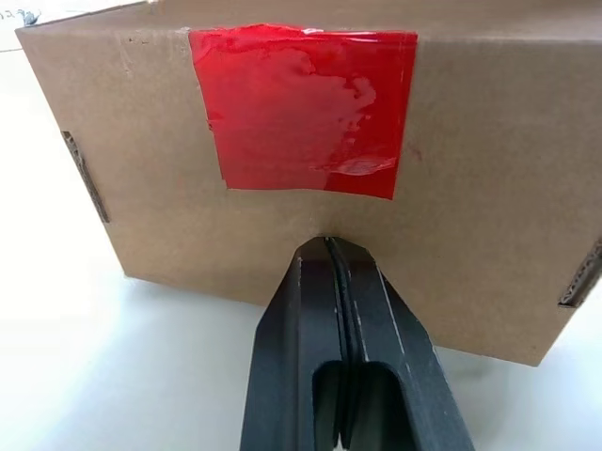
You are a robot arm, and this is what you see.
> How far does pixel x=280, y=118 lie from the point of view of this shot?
~7.5 centimeters.
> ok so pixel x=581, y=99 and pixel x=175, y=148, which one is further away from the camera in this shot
Pixel x=175, y=148.
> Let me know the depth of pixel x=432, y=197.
~8.0 centimeters.
